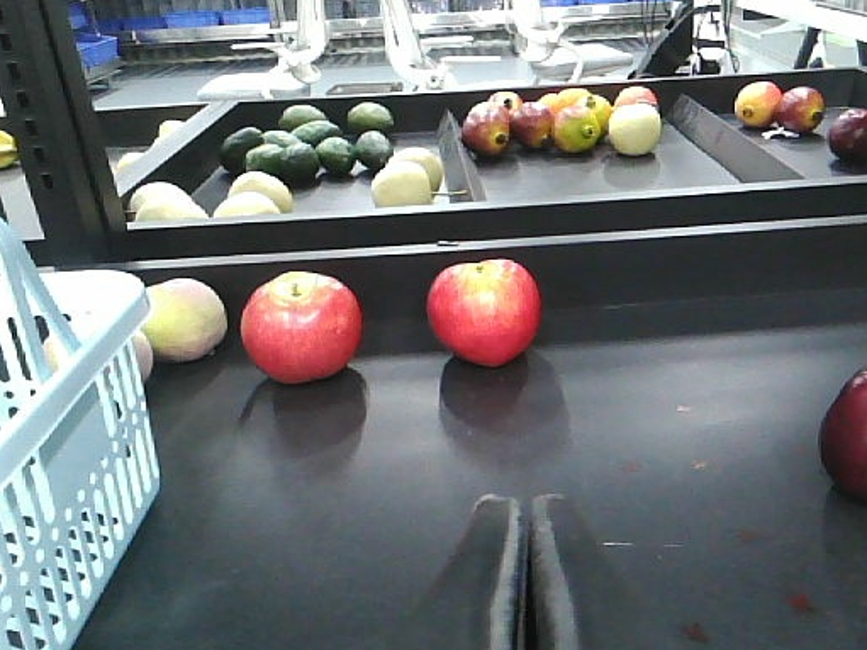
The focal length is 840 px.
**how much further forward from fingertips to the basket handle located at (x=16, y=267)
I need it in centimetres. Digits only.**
29.3

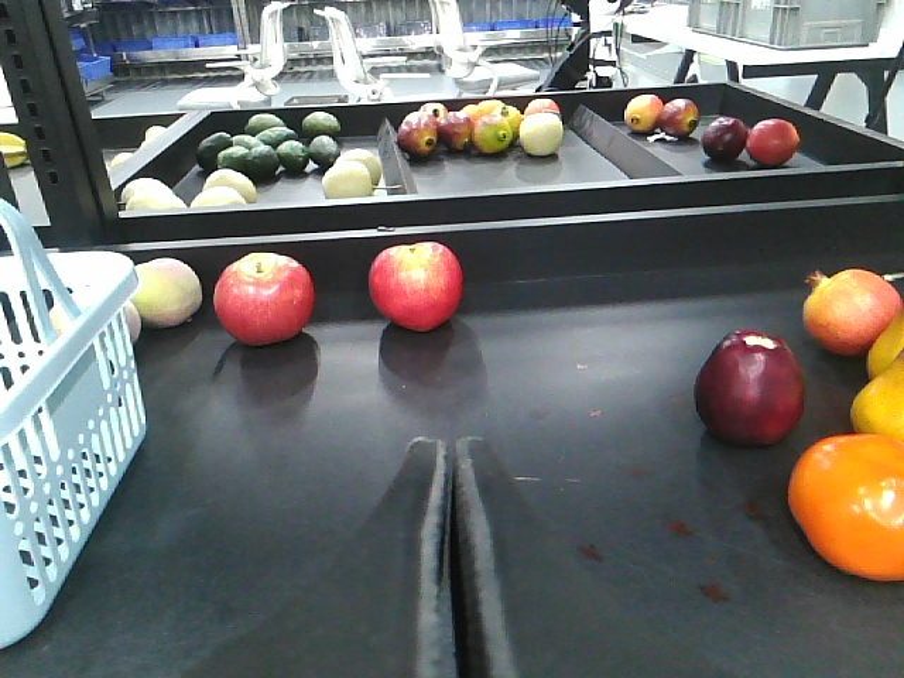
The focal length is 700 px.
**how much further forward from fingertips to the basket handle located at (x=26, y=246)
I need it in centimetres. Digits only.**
28.9

